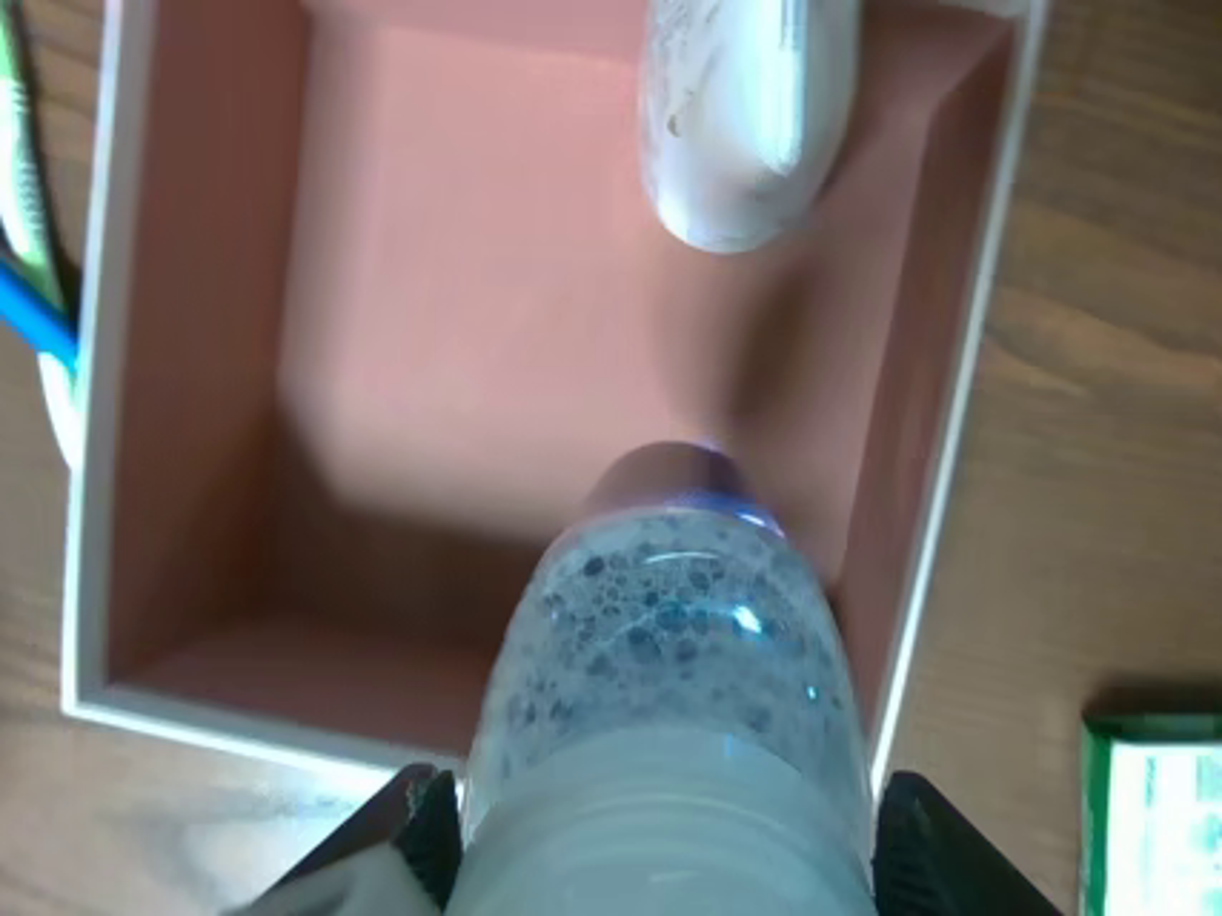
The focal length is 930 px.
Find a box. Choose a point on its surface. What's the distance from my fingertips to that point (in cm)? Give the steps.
Where the fingertips would meet: at (653, 852), depth: about 9.5 cm
Box: at (407, 316), depth: about 28.9 cm
Forward = object depth - fingertip depth = 28.9 - 9.5 = 19.4 cm
Right of the fingertips: about -7.7 cm
Down from the fingertips: about -9.6 cm
Total distance = sqrt(forward^2 + right^2 + down^2) = sqrt(19.4^2 + (-7.7)^2 + (-9.6)^2) = 23.0 cm
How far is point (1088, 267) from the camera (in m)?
0.277
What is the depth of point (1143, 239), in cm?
27.5
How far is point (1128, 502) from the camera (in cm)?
28.7
